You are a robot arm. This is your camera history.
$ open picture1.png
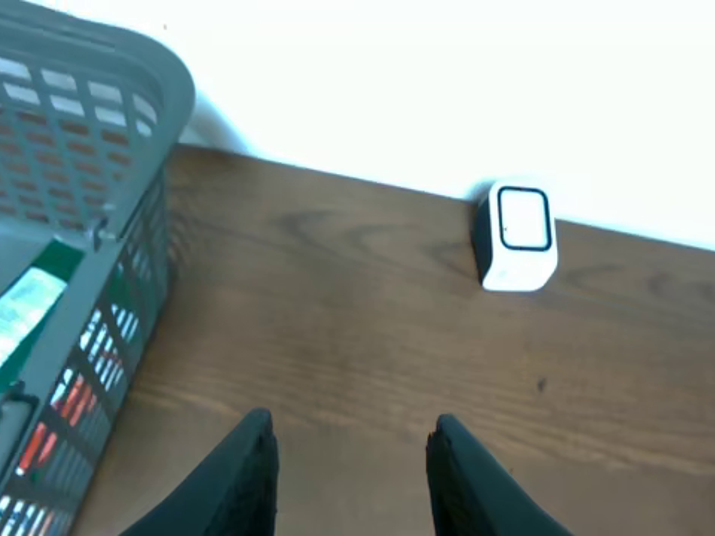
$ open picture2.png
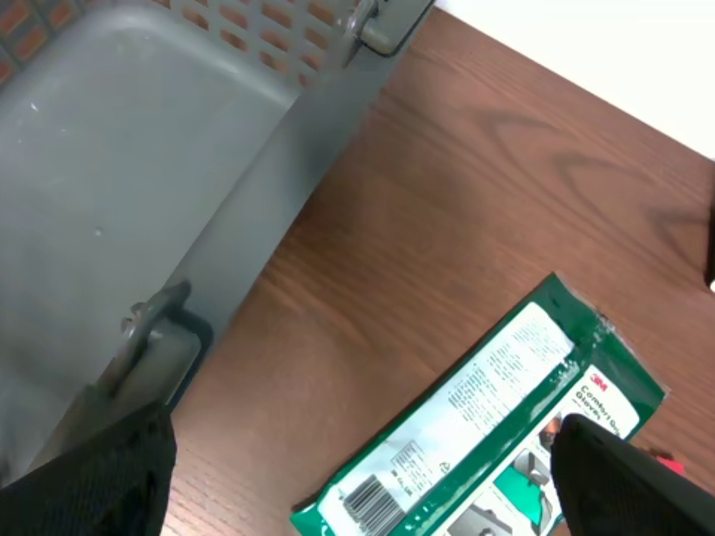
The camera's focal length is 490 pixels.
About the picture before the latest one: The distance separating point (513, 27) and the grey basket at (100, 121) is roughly 0.40m.
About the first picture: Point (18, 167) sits 0.45m from the camera.
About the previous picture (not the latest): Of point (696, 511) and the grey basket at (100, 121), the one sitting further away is point (696, 511).
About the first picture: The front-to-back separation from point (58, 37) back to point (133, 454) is 0.12m.
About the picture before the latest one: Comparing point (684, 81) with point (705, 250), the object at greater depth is point (705, 250).
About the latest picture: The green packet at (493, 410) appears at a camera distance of 0.38m.
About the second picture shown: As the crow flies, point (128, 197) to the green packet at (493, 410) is 0.33m.
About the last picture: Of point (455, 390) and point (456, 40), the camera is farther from point (456, 40).
